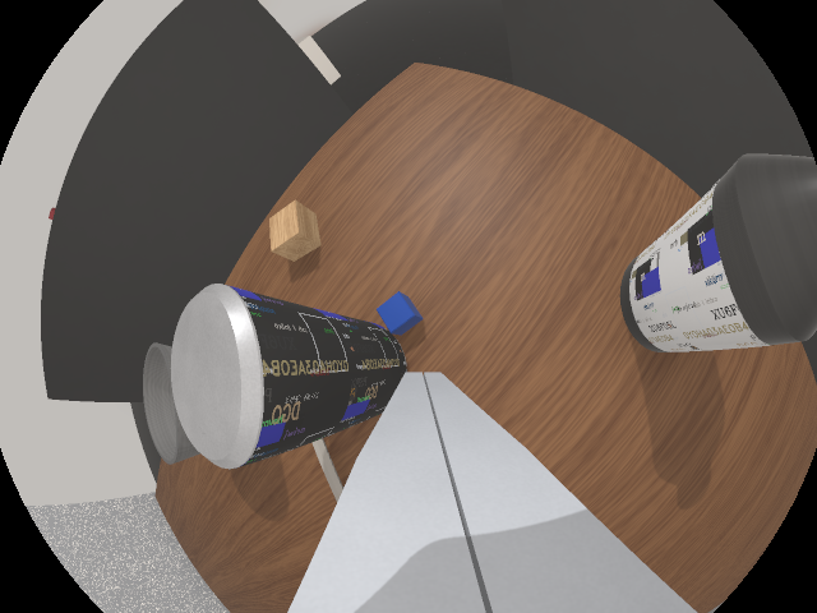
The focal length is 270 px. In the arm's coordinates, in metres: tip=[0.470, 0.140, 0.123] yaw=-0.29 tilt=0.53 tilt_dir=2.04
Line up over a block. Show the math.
Block: pixel (294, 231)
Spot straight below the gripper: (448, 370)
Gap right in the image ≈ -0.110 m
Gap up in the image ≈ 0.101 m
Image right, in the arm's axes = (cos(yaw), sin(yaw)) = (cos(-0.29), sin(-0.29)) = (0.958, -0.286)
Image up, in the arm's axes = (-sin(yaw), cos(yaw)) = (0.286, 0.958)
Move = gap right * image right + gap up * image up = -0.110 * (0.958, -0.286) + 0.101 * (0.286, 0.958) = (-0.076, 0.128) m
New position = tip + move = (0.470, 0.140) + (-0.076, 0.128) = (0.394, 0.268) m
Distance to move = sqrt((-0.076)^2 + 0.128^2) = 0.149 m
Lined up to begin with (within 0.02 m)? 0.149 >= 0.02, so no
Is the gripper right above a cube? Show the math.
Cube: pixel (398, 313)
Spot straight below the gripper: (448, 370)
Gap right in the image ≈ -0.026 m
Gap up in the image ≈ 0.035 m
Image right, in the arm's axes = (cos(yaw), sin(yaw)) = (cos(-0.29), sin(-0.29)) = (0.958, -0.286)
Image up, in the arm's axes = (-sin(yaw), cos(yaw)) = (0.286, 0.958)
Move = gap right * image right + gap up * image up = -0.026 * (0.958, -0.286) + 0.035 * (0.286, 0.958) = (-0.015, 0.041) m
New position = tip + move = (0.470, 0.140) + (-0.015, 0.041) = (0.455, 0.181) m
Distance to move = sqrt((-0.015)^2 + 0.041^2) = 0.044 m
Lined up (within 0.02 m)? 0.044 >= 0.02, so no
